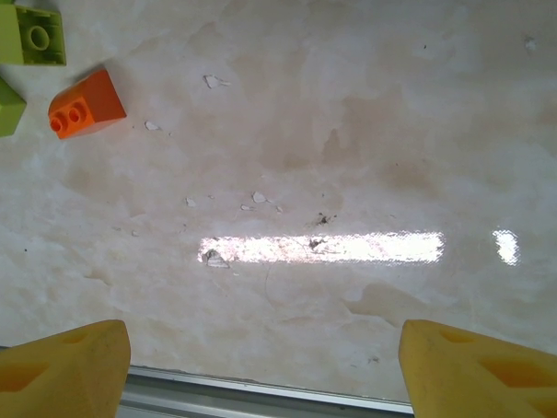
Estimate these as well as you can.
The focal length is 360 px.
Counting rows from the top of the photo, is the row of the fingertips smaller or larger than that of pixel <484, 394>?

smaller

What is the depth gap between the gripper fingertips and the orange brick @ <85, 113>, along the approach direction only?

approx. 14.0 centimeters

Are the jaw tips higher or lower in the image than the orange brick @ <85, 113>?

lower

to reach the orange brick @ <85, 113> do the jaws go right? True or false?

false

